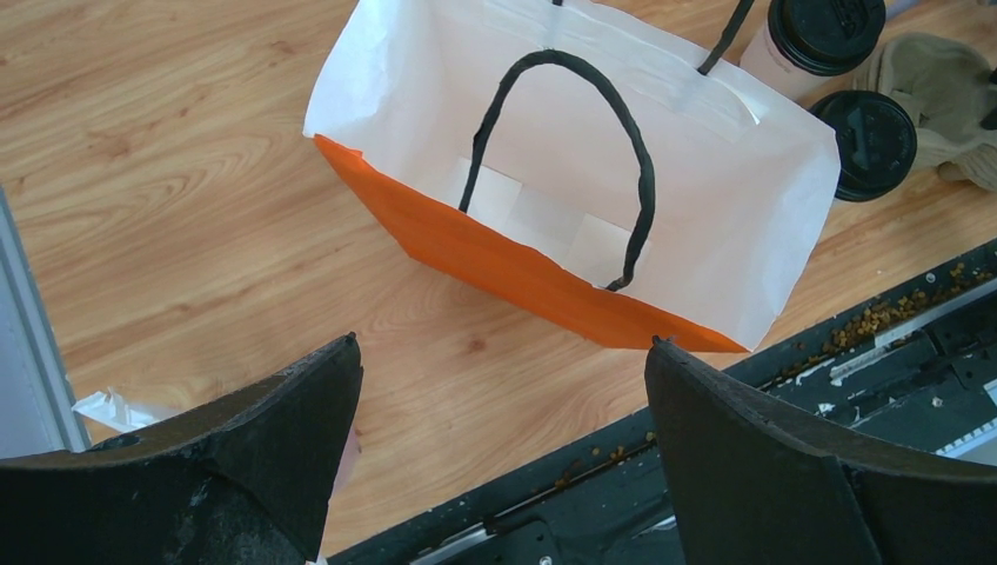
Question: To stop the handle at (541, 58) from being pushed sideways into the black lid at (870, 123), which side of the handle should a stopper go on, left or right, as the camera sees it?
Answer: Right

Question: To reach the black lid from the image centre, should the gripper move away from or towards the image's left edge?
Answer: Away from

